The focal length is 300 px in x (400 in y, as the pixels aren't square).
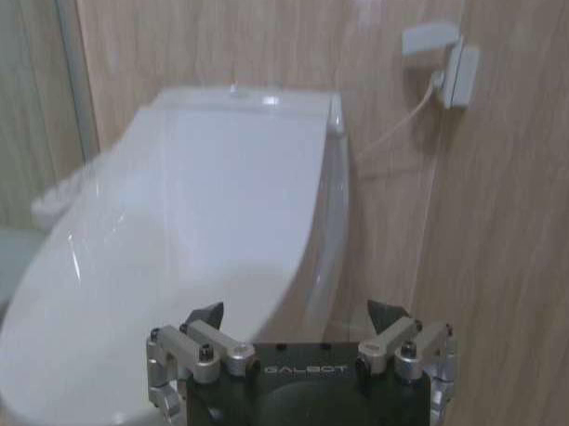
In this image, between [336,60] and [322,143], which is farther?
[336,60]

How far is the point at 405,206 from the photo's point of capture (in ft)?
2.570

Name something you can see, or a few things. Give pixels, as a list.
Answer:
- toilet lid (199, 223)

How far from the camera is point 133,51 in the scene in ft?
2.871

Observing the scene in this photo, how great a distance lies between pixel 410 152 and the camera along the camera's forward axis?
0.752m

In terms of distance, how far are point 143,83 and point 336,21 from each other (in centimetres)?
56.8

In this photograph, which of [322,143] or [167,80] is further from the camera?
[167,80]

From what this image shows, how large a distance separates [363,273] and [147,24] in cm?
80.5

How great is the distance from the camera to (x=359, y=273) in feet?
2.812

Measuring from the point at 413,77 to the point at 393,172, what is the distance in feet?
0.574

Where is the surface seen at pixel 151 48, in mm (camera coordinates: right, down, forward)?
(-380, -352, 860)

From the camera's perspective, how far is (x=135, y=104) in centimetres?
90.6

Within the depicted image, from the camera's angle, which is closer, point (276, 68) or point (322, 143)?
point (322, 143)

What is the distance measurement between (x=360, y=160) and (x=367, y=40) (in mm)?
217

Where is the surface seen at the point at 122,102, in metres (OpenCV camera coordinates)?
(-0.494, -0.253, 0.918)

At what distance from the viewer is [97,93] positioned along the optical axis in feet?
3.054

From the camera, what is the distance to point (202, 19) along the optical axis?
0.811m

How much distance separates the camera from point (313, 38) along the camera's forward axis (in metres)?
0.748
